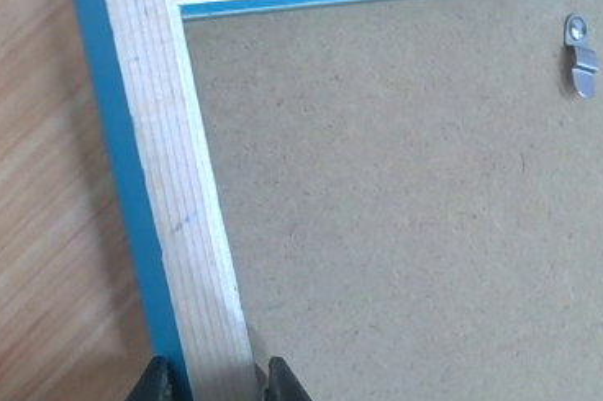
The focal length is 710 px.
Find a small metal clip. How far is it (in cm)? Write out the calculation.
Location: (575, 27)
Edge pixels: (573, 15), (591, 97)
Span in the image = √((591 - 573)² + (97 - 15)²) = 84 px
True span ≈ 2.2 cm
Depth = focal length × true span / span in the image = 710 × 2.2 / 84 = 18.6 cm
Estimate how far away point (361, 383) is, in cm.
16.7
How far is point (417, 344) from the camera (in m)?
0.172
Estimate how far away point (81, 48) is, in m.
0.144
